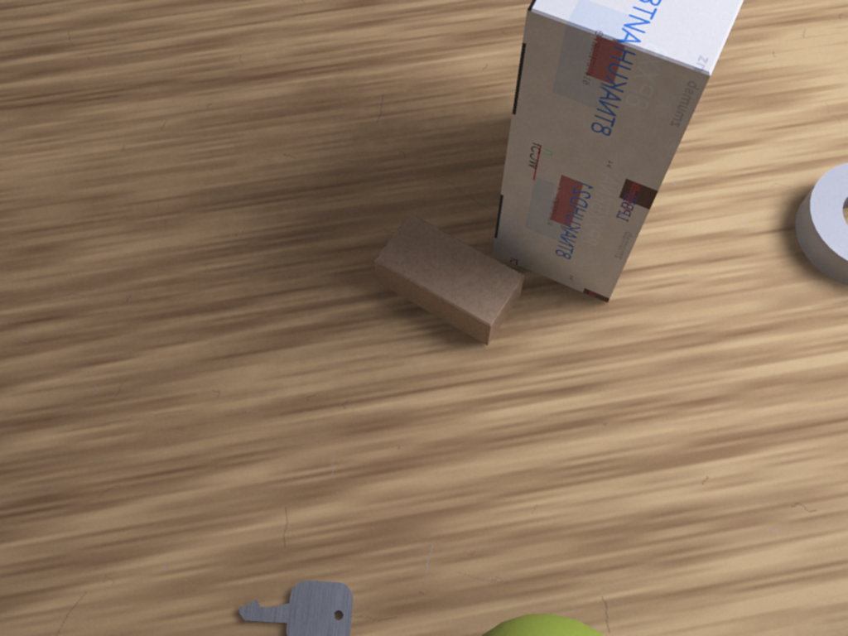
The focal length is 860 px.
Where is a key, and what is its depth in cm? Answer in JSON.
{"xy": [309, 609], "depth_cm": 37.0}
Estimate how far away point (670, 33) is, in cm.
28.1
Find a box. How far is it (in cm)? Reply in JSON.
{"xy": [599, 128], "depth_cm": 32.1}
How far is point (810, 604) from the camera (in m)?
0.373
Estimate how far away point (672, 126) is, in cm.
30.2
